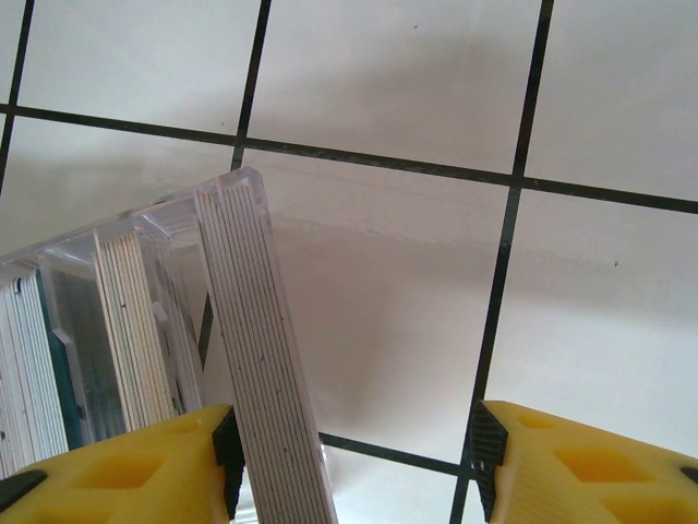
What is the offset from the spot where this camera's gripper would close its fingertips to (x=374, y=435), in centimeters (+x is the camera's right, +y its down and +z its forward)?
(0.7, 2.4, 5.7)

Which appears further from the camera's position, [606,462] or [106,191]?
[106,191]

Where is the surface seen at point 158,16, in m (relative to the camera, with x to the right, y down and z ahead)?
(-0.074, -0.097, 0.165)

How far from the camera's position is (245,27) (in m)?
0.160

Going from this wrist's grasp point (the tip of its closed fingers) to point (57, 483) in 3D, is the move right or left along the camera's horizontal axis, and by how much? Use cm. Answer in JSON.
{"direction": "left", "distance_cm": 4.4}

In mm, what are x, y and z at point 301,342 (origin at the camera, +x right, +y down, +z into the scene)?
(-17, 27, 155)

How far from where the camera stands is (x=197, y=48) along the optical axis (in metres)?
0.163

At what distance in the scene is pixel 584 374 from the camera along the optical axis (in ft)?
0.463

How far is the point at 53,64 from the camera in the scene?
0.171 metres

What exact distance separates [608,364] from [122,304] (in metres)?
0.145

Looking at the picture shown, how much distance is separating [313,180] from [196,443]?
10.4 centimetres

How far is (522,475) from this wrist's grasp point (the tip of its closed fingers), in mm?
36

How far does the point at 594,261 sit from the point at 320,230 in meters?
0.093

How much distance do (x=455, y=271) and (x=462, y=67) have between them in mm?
71

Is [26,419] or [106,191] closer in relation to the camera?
[26,419]

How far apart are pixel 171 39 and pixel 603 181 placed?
6.50 inches

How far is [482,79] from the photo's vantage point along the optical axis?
0.485 ft

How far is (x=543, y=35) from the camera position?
14.5cm

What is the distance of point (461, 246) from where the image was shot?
14.8 cm

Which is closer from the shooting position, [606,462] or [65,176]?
[606,462]

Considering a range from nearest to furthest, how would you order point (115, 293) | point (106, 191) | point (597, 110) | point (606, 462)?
point (606, 462) → point (115, 293) → point (597, 110) → point (106, 191)

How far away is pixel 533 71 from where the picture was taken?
14.5 centimetres

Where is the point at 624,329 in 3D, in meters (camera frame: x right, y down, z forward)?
(0.090, 0.020, 0.140)

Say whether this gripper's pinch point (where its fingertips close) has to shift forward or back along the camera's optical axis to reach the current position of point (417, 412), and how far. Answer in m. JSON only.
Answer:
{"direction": "forward", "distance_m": 0.055}

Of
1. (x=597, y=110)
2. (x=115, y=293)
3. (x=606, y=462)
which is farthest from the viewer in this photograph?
(x=597, y=110)

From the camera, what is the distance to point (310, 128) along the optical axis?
156 millimetres

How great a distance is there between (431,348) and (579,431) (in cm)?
7.6
